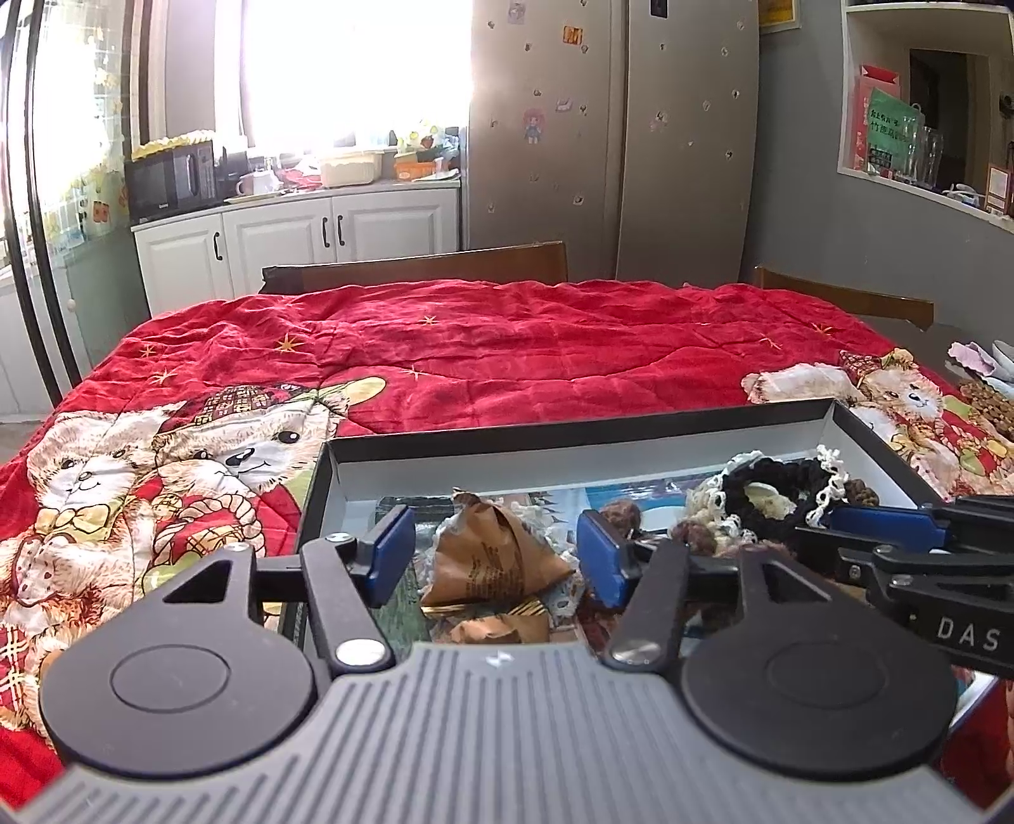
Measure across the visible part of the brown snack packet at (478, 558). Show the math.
True size ≈ 4.7 cm
Endpoints: (436, 547), (558, 581)
Size in pixels = √((558 - 436)² + (581 - 547)²) = 127 px
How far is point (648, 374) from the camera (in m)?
0.354
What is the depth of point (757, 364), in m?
0.388
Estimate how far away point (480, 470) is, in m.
0.233
